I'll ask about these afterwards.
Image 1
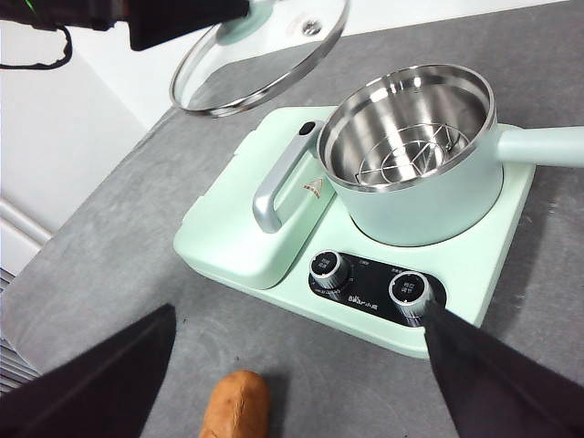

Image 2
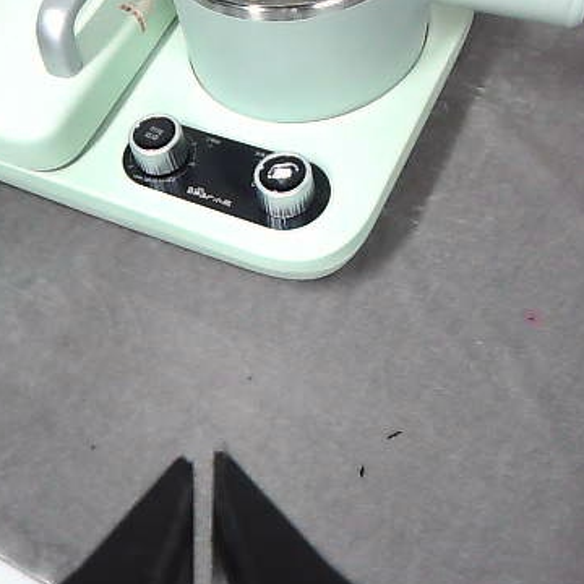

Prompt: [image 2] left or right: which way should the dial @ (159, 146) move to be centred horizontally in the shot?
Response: right

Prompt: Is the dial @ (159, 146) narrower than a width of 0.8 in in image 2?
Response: nope

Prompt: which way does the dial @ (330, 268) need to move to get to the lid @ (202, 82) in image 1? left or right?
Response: left

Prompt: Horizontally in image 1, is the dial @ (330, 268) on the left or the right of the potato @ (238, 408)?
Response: right

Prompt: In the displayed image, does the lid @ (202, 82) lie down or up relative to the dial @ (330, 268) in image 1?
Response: up

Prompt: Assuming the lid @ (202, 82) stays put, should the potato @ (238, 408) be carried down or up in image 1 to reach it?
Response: up

